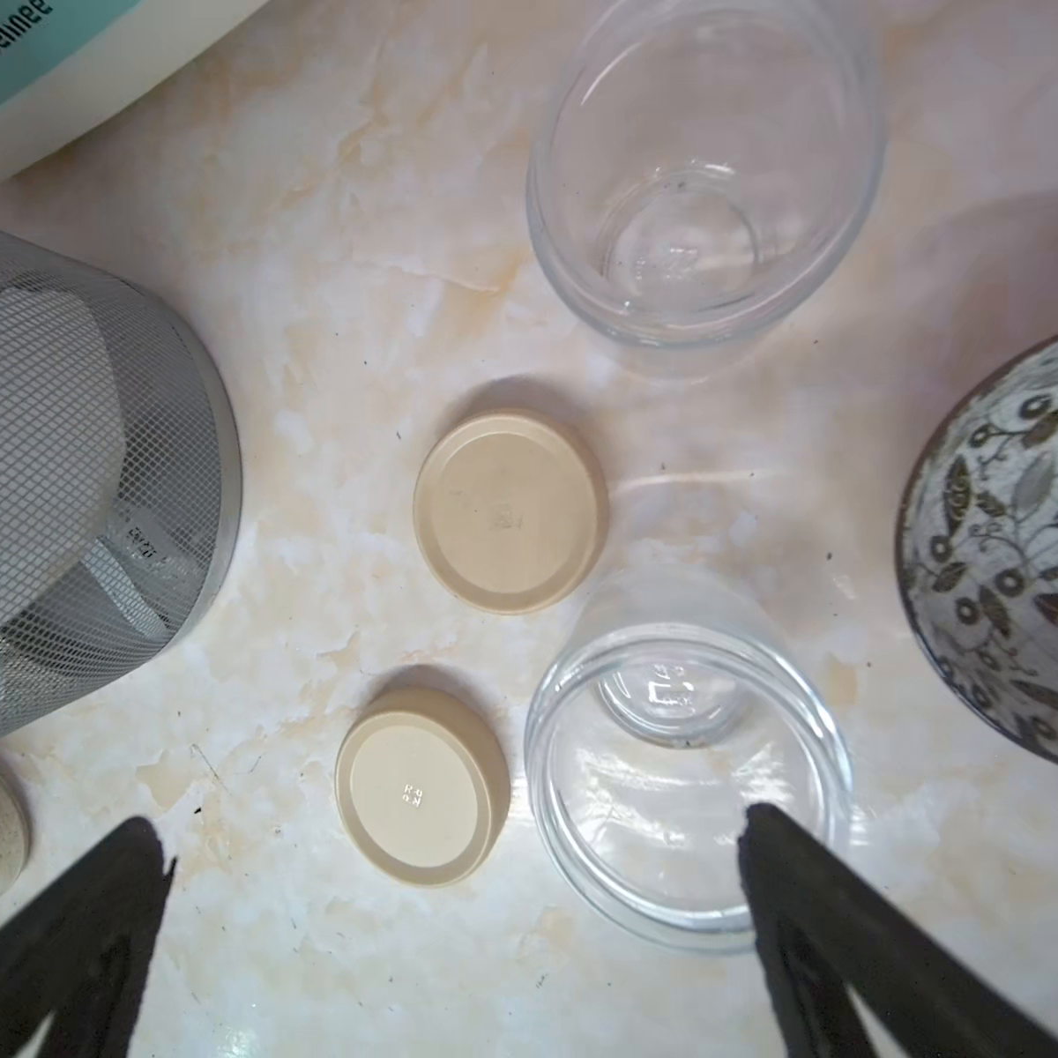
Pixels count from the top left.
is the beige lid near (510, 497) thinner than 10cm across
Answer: Yes.
